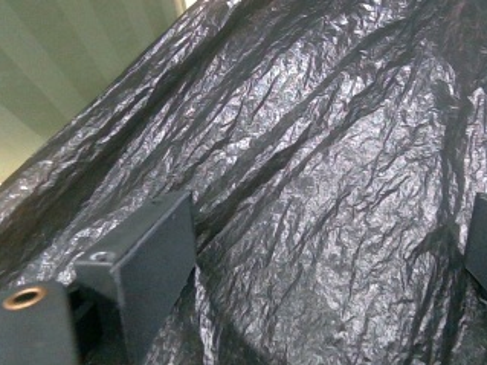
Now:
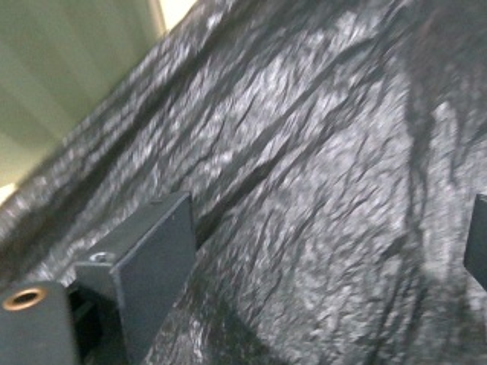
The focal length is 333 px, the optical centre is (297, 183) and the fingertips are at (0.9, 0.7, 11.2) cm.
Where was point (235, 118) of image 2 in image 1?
[254, 102]
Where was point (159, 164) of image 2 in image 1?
[172, 150]
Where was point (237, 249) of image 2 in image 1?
[252, 241]
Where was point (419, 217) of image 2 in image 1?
[454, 210]
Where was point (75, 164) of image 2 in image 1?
[84, 147]
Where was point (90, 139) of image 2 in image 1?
[101, 122]
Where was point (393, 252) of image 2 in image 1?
[425, 248]
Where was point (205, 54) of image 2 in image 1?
[224, 36]
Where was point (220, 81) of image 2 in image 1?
[238, 65]
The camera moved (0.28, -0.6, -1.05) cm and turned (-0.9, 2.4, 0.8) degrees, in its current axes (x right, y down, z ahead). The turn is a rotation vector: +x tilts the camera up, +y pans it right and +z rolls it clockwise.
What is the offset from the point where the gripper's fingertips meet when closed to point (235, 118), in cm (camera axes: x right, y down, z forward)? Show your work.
Same point in image 1: (254, 102)
Lens distortion: small
Corrected for the turn = (254, 102) rotated by (0.9, -2.4, -0.8) degrees = (238, 97)
Disparity in y = 97 − 118 = -21 px
Pixels from centre = 97 − 183 = -86 px
Depth = (focal length × move down − pixels from centre × move ahead) ÷ disparity = (333 × (-0.6) − (-86) × (-1.05)) ÷ (-21) = (-199.8 − 90.3) ÷ (-21) = -290.1 ÷ (-21) = 13.8 cm
Right of the camera = (x − centre x) × depth ÷ focal length = (235 − 297) × 13.8 ÷ 333 = -2.6 cm
Down from the camera = (y − centre y) × depth ÷ focal length = (118 − 183) × 13.8 ÷ 333 = -2.7 cm
From the fingertips = (right, down, depth) − fingertips = (-2.6, -2.7, 13.8) − (0.9, 0.7, 11.2) = (-3.5, -3.4, 2.6) cm
Between the fingers? no
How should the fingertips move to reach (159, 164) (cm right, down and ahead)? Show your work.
Same point in image 1: (172, 150)
Lens distortion: small
Corrected for the turn = (172, 150) rotated by (0.9, -2.4, -0.8) degrees = (155, 146)
Disparity in y = 146 − 164 = -18 px
Pixels from centre = 146 − 183 = -37 px
Depth = (focal length × move down − pixels from centre × move ahead) ÷ disparity = (333 × (-0.6) − (-37) × (-1.05)) ÷ (-18) = (-199.8 − 38.85) ÷ (-18) = -238.65 ÷ (-18) = 13.3 cm
Right of the camera = (x − centre x) × depth ÷ focal length = (159 − 297) × 13.3 ÷ 333 = -5.5 cm
Down from the camera = (y − centre y) × depth ÷ focal length = (164 − 183) × 13.3 ÷ 333 = -0.8 cm
From the fingertips = (right, down, depth) − fingertips = (-5.5, -0.8, 13.3) − (0.9, 0.7, 11.2) = (-6.4, -1.5, 2.1) cm
Between the fingers? no
